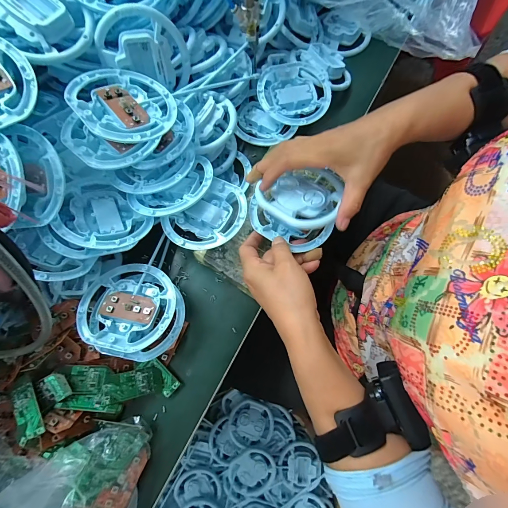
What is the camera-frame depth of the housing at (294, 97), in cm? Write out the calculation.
Opposite edges: (256, 94), (331, 94)
Real size parallel to the image plane ≈ 11.0 cm
Size in pixels = 331 - 256 = 75 px
Focal length ≈ 280 px
Depth = focal length * real size / size in pixels = 280 * 11.0 / 75 = 41.1 cm
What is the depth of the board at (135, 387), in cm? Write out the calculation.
Opposite edges: (102, 392), (161, 379)
Real size parallel to the image plane ≈ 6.9 cm
Size in pixels = sqrt((161 - 102)^2 + (392 - 379)^2) = 60 px
Depth = focal length * real size / size in pixels = 280 * 6.9 / 60 = 32.2 cm
